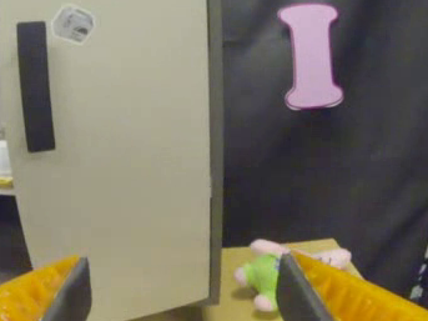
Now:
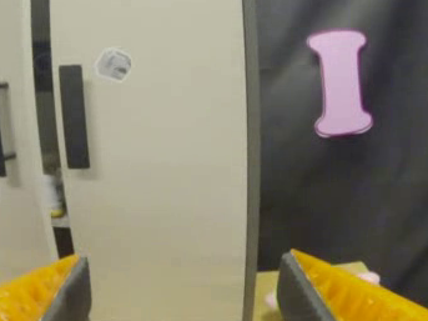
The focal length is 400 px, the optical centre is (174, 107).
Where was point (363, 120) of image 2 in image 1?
[334, 94]
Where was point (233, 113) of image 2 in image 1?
[197, 79]
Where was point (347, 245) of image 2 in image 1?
[317, 222]
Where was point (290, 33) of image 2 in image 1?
[260, 5]
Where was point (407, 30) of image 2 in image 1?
[380, 6]
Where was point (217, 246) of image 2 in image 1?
[182, 220]
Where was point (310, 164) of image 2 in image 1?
[279, 137]
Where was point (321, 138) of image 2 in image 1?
[291, 110]
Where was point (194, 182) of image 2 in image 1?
[156, 151]
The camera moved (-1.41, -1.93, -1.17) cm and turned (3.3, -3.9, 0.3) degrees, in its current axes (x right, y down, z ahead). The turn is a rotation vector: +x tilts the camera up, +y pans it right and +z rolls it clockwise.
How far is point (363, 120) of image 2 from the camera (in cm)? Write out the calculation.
In image 1: (334, 94)
Lens distortion: too large to triangulate
Estimated depth ≈ 101.2 cm
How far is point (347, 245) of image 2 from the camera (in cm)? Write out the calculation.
In image 1: (317, 222)
Lens distortion: too large to triangulate
Estimated depth ≈ 104.0 cm
